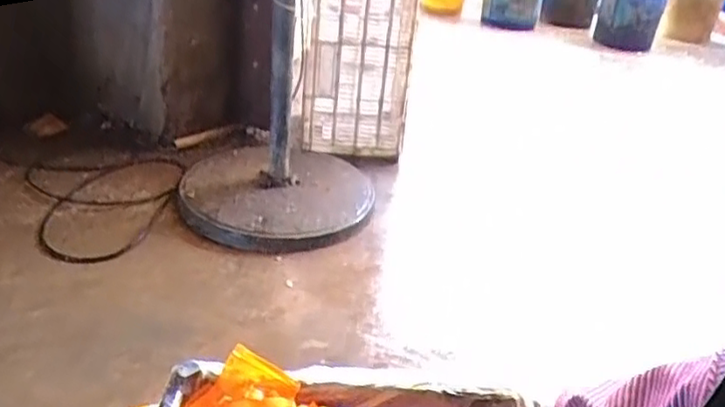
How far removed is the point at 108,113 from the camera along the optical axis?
191.4 cm

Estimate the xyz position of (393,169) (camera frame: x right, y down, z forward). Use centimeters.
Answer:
(8.1, -9.0, 176.7)

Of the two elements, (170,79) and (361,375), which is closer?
(361,375)

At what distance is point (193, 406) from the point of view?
681 millimetres

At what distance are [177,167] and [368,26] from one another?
76.9 cm

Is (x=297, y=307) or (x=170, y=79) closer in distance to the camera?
(x=297, y=307)

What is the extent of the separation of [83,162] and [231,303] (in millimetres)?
726

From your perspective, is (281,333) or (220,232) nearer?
(281,333)

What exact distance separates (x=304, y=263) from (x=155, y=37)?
767 mm

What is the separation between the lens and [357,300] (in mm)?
1239

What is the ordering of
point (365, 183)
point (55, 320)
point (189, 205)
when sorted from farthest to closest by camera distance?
point (365, 183) → point (189, 205) → point (55, 320)

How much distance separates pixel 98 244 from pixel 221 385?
2.538 ft

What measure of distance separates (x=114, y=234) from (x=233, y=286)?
0.314m

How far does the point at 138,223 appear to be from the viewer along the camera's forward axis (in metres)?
1.436

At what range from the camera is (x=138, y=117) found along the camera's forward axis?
72.34 inches

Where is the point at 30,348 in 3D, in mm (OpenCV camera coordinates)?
(-522, 229, 1060)

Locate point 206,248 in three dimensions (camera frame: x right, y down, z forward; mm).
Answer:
(-313, 90, 1352)

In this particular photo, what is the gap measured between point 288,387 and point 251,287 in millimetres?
568

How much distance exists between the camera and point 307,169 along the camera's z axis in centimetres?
162.6

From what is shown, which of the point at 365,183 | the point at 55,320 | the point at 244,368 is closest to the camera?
the point at 244,368

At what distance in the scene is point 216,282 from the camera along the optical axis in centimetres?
126.5

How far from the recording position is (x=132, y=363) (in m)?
1.051

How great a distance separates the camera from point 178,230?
1.403 meters
